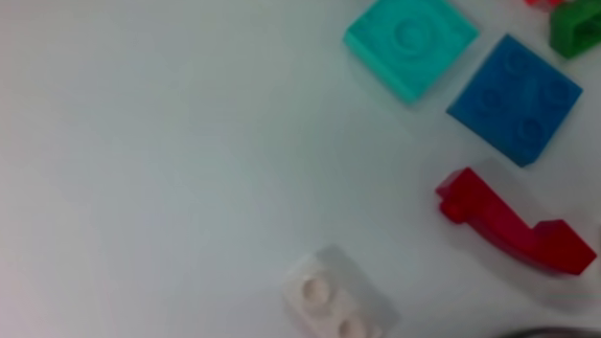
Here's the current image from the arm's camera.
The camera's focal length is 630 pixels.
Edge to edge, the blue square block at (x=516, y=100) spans 31 millimeters.
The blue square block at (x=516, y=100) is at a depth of 206 millimeters.
